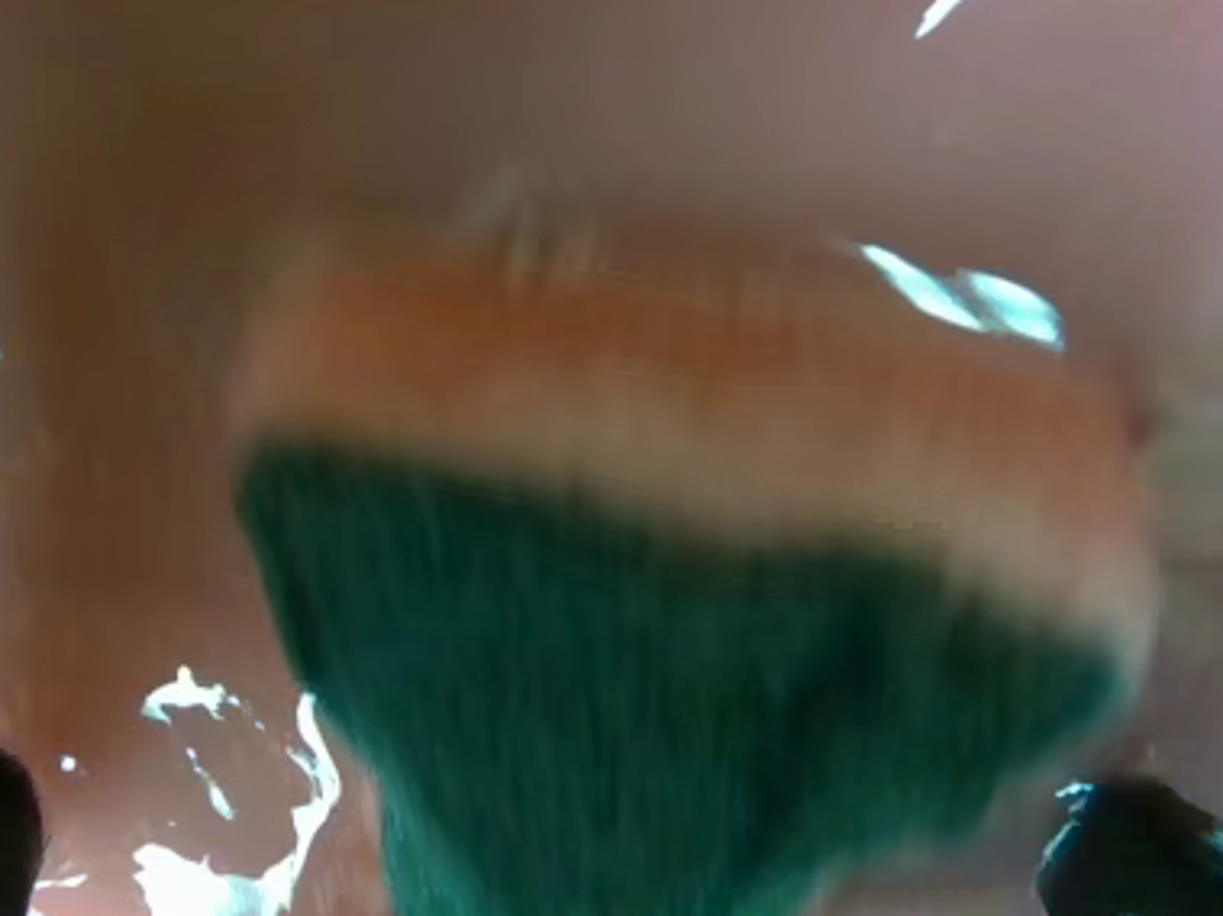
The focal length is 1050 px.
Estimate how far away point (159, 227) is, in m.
0.068
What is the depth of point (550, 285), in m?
0.067
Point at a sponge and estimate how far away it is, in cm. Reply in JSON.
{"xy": [708, 569], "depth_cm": 7.2}
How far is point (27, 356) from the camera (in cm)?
7.4
